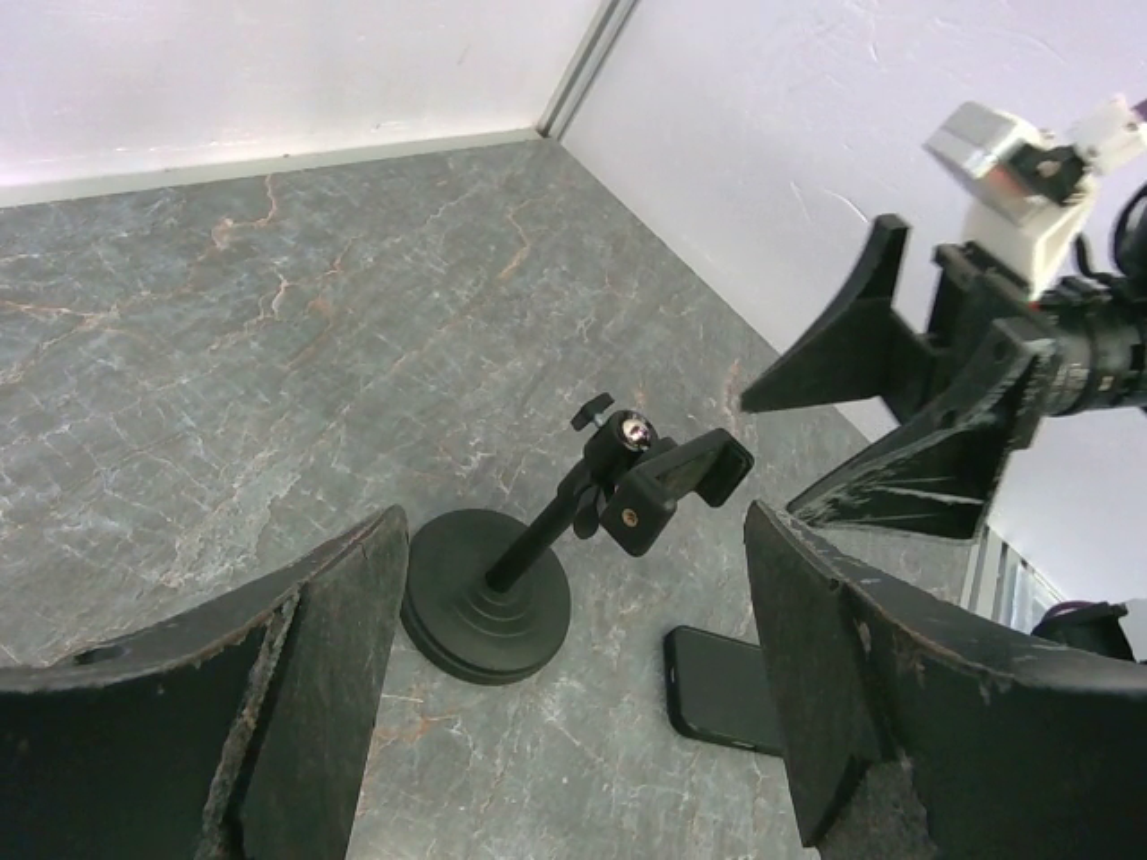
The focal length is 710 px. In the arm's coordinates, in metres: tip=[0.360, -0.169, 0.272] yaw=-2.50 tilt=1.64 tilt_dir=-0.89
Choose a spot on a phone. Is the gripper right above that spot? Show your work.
Phone: pixel (719, 697)
Spot straight below the gripper: (323, 828)
Gap right in the picture ≈ 0.233 m
Gap up in the picture ≈ 0.107 m
Picture right, in the arm's axes = (cos(yaw), sin(yaw)) = (cos(-2.50), sin(-2.50)) = (-0.801, -0.598)
Picture up, in the arm's axes = (-sin(yaw), cos(yaw)) = (0.598, -0.801)
Move = gap right × picture right + gap up × picture up = 0.233 × (-0.801, -0.598) + 0.107 × (0.598, -0.801) = (-0.123, -0.225) m
New position = tip + move = (0.360, -0.169) + (-0.123, -0.225) = (0.237, -0.394) m
Distance to move = √((-0.123)² + (-0.225)²) = 0.256 m
Lined up (within 0.02 m)? 0.256 ≥ 0.02, so no
